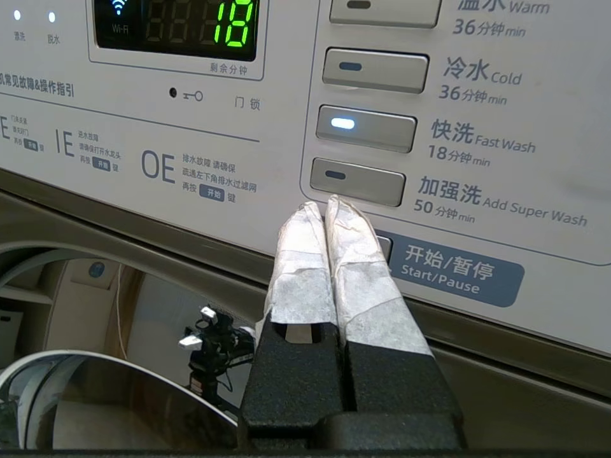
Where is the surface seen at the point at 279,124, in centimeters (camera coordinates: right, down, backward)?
(-1.0, -3.8, -15.1)

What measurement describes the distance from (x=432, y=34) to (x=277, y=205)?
0.078 metres

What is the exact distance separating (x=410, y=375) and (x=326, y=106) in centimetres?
9.6

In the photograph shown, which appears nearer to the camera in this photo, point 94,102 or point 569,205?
point 569,205

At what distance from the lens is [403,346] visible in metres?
0.083

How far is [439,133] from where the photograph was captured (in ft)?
0.429

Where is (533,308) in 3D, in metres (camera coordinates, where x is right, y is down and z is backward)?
(0.073, 0.026, -0.135)

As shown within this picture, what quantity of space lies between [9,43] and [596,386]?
28.3 cm

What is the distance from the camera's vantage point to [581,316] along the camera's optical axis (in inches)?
5.10

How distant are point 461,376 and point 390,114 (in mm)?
96

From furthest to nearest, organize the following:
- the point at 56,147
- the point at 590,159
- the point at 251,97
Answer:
1. the point at 56,147
2. the point at 251,97
3. the point at 590,159

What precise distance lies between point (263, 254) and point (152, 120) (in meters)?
0.074

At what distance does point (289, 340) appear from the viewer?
89 mm

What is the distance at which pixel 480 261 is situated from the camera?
0.448ft

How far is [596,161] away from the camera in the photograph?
11.7 cm

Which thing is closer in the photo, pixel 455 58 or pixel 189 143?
pixel 455 58

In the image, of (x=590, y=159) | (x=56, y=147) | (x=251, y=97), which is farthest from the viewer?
(x=56, y=147)

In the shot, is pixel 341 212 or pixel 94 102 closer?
pixel 341 212

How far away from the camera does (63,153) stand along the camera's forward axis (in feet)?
0.661

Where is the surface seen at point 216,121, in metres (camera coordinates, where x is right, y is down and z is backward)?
(-0.035, -0.042, -0.161)

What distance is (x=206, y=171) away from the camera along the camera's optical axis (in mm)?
169

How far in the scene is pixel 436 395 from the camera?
0.073m

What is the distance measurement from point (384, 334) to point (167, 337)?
24.65 inches
